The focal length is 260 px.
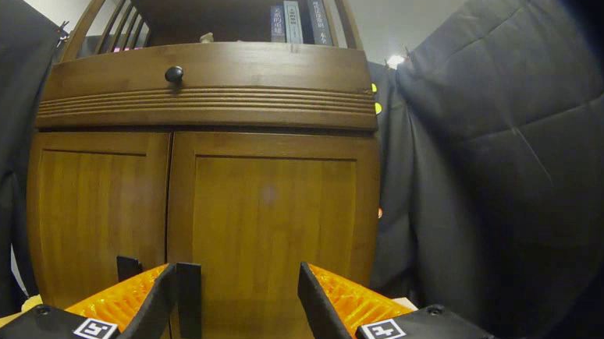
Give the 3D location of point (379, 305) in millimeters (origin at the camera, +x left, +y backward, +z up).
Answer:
(-41, -99, -71)

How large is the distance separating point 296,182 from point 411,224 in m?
0.932

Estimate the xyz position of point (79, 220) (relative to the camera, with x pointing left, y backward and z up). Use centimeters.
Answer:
(30.8, -24.3, -8.9)

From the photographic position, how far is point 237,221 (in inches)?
11.35

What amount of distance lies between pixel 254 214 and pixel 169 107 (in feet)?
0.632

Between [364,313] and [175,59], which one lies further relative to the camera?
[175,59]

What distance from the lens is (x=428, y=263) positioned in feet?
2.874

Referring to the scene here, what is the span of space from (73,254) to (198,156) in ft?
0.881

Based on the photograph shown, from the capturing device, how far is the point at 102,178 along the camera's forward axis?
0.847 ft

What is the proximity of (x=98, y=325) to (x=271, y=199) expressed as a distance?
0.250 m

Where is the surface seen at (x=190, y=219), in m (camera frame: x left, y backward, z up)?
(0.134, -0.278, -0.071)

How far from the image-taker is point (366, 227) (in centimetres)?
31.3

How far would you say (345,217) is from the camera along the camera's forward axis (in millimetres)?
310

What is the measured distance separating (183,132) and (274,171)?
128mm

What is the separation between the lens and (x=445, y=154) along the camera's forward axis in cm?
89.8

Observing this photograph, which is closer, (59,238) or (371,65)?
(59,238)

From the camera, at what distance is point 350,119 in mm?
325

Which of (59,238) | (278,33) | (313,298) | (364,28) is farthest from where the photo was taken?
(364,28)

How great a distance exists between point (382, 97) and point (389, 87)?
0.365ft

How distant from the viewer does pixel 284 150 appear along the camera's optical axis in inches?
12.03

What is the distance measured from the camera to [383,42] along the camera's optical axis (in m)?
1.300

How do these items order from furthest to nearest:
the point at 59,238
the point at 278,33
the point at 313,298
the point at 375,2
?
1. the point at 375,2
2. the point at 278,33
3. the point at 59,238
4. the point at 313,298

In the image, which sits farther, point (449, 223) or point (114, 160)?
point (449, 223)
